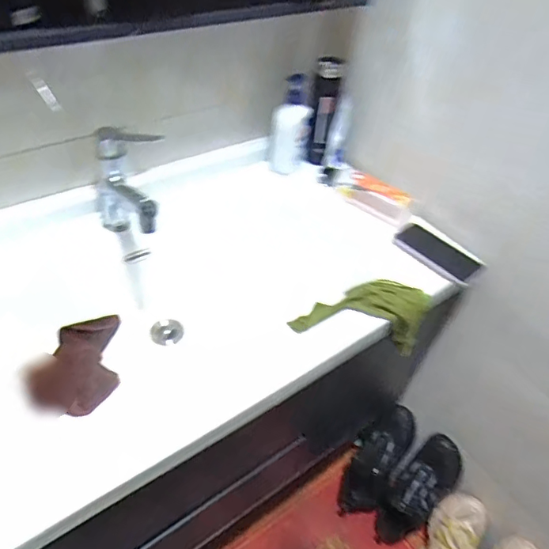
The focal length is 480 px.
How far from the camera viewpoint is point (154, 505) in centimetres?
108.8

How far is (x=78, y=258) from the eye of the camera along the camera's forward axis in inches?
33.90

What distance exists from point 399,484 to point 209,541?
48.6 centimetres

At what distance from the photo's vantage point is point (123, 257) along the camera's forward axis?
2.833ft

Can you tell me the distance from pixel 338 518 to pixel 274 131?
985 mm

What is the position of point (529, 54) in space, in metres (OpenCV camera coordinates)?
(0.386, -0.333, 0.733)

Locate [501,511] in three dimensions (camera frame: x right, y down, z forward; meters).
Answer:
(0.517, 0.538, 1.100)

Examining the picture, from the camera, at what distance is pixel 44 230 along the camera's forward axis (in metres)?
0.838

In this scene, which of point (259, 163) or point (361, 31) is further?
point (259, 163)

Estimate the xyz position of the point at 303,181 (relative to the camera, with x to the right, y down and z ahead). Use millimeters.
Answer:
(63, -202, 1054)

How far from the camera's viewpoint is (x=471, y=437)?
1.095m

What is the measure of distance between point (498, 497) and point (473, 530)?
0.095 m

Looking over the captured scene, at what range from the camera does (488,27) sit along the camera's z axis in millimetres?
662

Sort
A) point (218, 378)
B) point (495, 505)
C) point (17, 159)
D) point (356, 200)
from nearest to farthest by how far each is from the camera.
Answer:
point (17, 159) → point (218, 378) → point (356, 200) → point (495, 505)

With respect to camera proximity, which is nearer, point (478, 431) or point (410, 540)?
point (478, 431)

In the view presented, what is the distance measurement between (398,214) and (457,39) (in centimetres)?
32.4

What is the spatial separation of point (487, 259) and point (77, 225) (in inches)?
28.95

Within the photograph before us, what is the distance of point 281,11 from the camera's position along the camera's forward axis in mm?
836

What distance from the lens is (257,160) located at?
3.491ft

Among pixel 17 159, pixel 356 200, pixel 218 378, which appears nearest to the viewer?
pixel 17 159

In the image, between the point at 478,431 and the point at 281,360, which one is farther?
the point at 478,431

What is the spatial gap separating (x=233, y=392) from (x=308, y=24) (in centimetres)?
69.7

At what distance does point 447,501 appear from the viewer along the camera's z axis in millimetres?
1173
